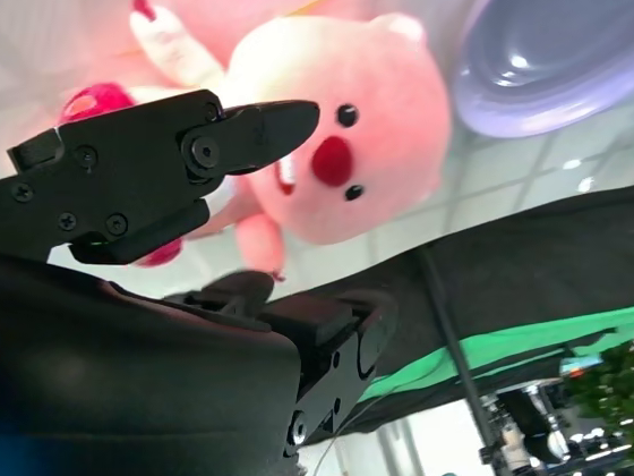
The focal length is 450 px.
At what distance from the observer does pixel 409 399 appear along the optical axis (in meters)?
1.024

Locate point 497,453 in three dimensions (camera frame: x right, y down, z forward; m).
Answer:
(0.282, 0.338, 0.697)

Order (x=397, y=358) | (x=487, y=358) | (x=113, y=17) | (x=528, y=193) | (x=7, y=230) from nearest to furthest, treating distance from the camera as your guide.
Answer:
(x=7, y=230), (x=113, y=17), (x=528, y=193), (x=397, y=358), (x=487, y=358)

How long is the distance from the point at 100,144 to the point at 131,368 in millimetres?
39

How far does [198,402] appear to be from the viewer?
0.229 feet

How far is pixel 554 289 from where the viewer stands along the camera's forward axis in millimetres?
822

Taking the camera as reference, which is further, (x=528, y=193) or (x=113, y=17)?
(x=528, y=193)

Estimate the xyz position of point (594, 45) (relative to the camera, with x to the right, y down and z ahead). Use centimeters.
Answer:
(19.6, -13.6, 31.3)

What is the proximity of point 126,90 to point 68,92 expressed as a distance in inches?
1.13

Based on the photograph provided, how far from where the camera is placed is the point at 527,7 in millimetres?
269

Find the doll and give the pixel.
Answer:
(337,119)

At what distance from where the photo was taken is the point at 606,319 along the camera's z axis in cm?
84.5

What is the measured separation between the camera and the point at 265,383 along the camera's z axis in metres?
0.083

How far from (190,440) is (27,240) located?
0.040m

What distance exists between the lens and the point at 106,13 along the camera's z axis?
20.1cm

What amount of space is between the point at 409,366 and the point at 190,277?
485 millimetres

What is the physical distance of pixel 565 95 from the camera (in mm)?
342

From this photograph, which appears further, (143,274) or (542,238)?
(542,238)
